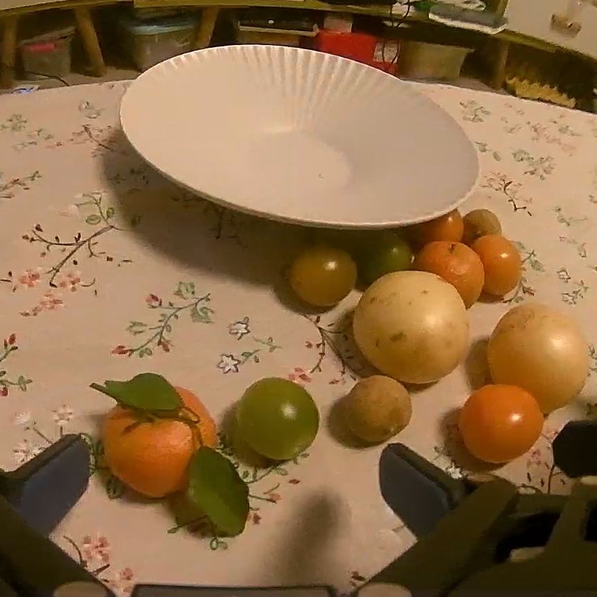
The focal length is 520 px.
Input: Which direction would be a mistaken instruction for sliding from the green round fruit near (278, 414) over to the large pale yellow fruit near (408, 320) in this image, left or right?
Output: left
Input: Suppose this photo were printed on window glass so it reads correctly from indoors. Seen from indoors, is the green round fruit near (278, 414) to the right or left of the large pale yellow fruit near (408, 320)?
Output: left
